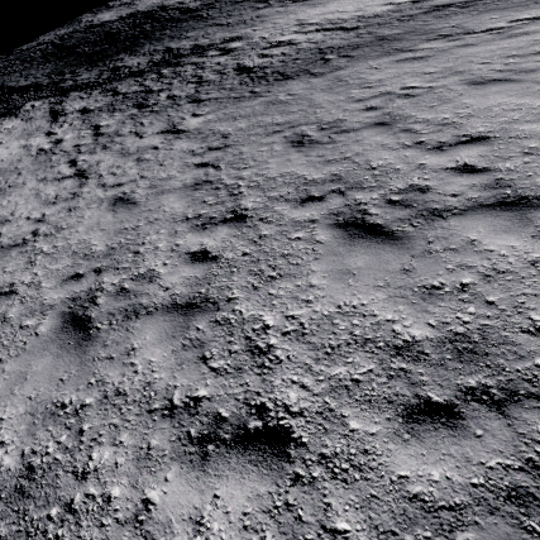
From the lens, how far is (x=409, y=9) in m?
18.5

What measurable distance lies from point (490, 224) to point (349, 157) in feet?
10.9

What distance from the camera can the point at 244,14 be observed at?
29.0 meters

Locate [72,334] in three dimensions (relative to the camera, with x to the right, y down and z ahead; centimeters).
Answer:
(-261, 85, 539)

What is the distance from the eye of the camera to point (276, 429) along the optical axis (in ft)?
11.1

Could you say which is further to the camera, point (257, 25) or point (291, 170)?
point (257, 25)

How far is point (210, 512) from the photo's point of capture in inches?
118

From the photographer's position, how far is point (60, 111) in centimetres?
2088

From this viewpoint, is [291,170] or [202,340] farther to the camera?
[291,170]

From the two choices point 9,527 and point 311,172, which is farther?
point 311,172

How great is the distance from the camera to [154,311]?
5.26 meters

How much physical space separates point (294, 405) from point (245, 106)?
11356 mm

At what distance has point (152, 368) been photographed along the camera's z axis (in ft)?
14.5

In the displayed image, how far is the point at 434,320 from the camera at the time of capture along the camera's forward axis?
380 centimetres

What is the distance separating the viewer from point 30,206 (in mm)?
10772

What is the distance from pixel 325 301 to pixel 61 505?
120 inches

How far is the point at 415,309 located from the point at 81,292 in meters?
4.87

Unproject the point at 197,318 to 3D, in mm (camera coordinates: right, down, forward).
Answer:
(-865, 577, 4890)

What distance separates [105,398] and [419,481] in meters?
3.12

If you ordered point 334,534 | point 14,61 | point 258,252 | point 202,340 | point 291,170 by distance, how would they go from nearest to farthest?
point 334,534 → point 202,340 → point 258,252 → point 291,170 → point 14,61

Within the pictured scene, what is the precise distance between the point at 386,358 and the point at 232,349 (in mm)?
1588

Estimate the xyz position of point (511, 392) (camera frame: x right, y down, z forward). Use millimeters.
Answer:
(1822, 922, 3038)

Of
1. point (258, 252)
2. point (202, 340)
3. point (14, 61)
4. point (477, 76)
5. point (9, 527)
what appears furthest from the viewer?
point (14, 61)
